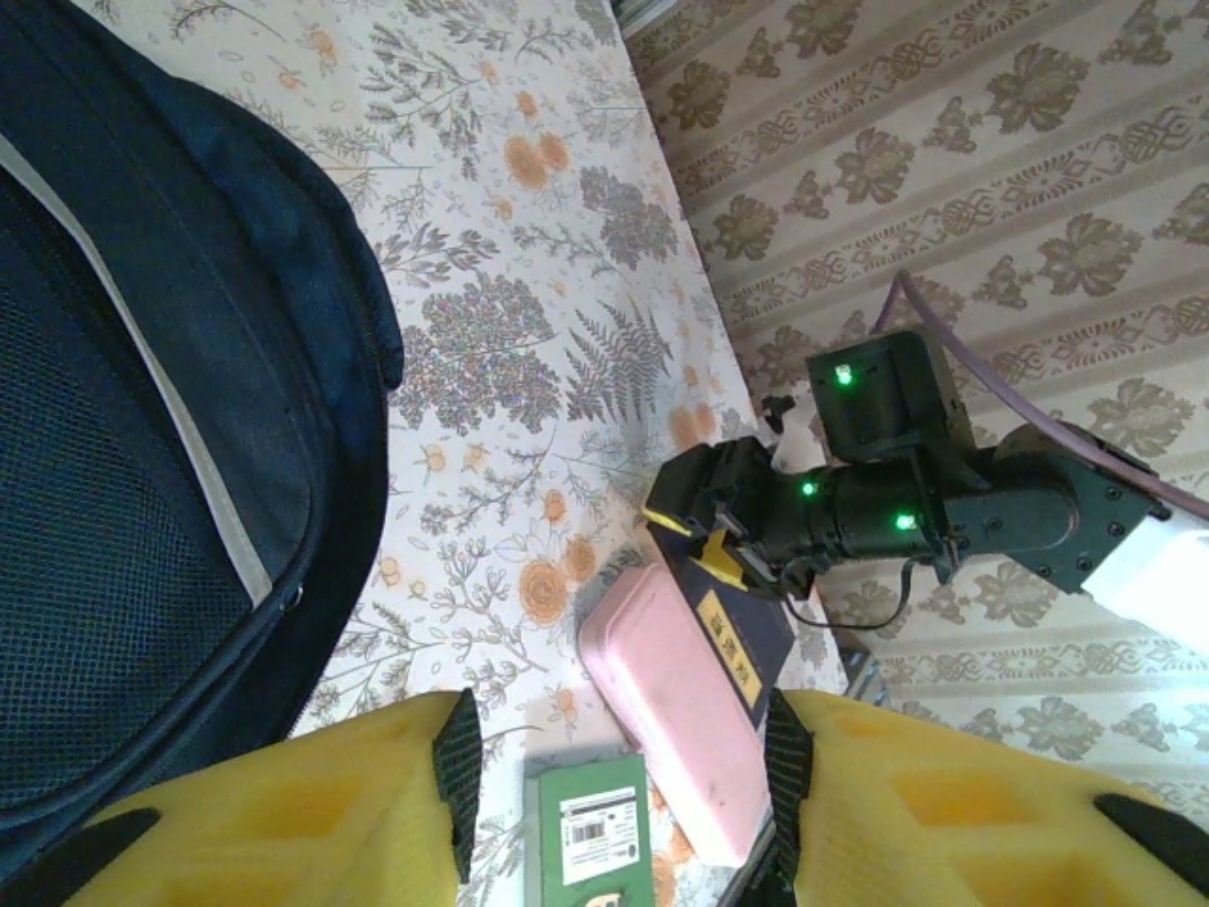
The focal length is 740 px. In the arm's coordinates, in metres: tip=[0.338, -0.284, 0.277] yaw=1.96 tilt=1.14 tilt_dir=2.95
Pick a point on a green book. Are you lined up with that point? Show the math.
Green book: pixel (586, 811)
Spot straight below the gripper: (123, 758)
Offset right in the picture ≈ 0.256 m
Offset up in the picture ≈ -0.023 m
Picture right, in the arm's axes = (cos(yaw), sin(yaw)) = (cos(1.96), sin(1.96)) = (-0.379, 0.925)
Picture up, in the arm's axes = (-sin(yaw), cos(yaw)) = (-0.925, -0.379)
Move = offset right × picture right + offset up × picture up = 0.256 × (-0.379, 0.925) + (-0.023) × (-0.925, -0.379) = (-0.076, 0.246) m
Goal = tip + move = (0.338, -0.284) + (-0.076, 0.246) = (0.262, -0.038) m
Distance to move = √((-0.076)² + 0.246²) = 0.257 m
Lined up (within 0.02 m)? 0.257 ≥ 0.02, so no
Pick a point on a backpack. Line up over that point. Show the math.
Backpack: pixel (203, 344)
Spot straight below the gripper: (123, 758)
Offset right in the picture ≈ -0.008 m (measured parallel to the ground, though from here the point appears right of the landing spot)
Offset up in the picture ≈ 0.128 m
Picture right, in the arm's axes = (cos(yaw), sin(yaw)) = (cos(1.96), sin(1.96)) = (-0.379, 0.925)
Picture up, in the arm's axes = (-sin(yaw), cos(yaw)) = (-0.925, -0.379)
Move = offset right × picture right + offset up × picture up = -0.008 × (-0.379, 0.925) + 0.128 × (-0.925, -0.379) = (-0.115, -0.056) m
Goal = tip + move = (0.338, -0.284) + (-0.115, -0.056) = (0.223, -0.340) m
Distance to move = √((-0.115)² + (-0.056)²) = 0.128 m
Lined up before the move (within 0.02 m)? 0.128 ≥ 0.02, so no
